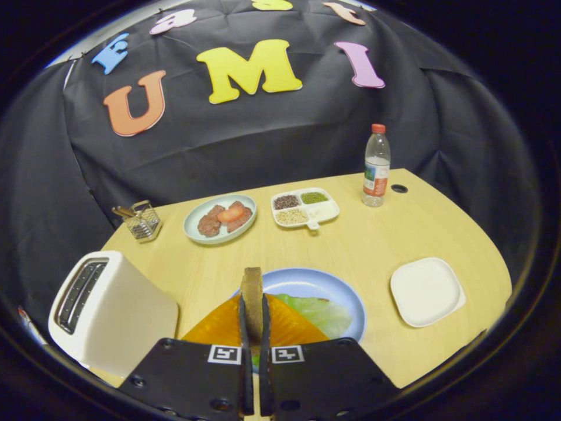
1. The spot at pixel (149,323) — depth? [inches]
about 6.0 in
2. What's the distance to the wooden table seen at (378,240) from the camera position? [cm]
about 35.4 cm
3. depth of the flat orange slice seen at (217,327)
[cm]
about 8.3 cm
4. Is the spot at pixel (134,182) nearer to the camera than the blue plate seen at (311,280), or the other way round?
the blue plate seen at (311,280)
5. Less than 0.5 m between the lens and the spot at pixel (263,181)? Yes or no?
no
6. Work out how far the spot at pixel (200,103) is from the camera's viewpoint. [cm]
about 53.9 cm
